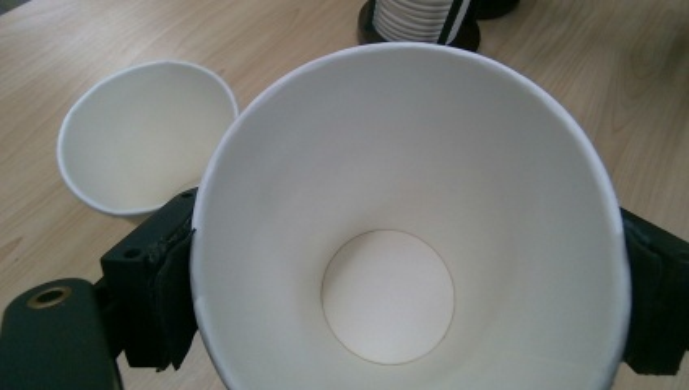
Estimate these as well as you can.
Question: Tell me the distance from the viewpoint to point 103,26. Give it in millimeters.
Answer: Close to 300 mm.

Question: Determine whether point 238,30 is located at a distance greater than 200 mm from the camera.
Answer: yes

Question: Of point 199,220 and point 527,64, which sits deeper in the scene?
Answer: Point 527,64 lies farther out.

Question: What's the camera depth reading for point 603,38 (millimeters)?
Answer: It's 334 mm away.

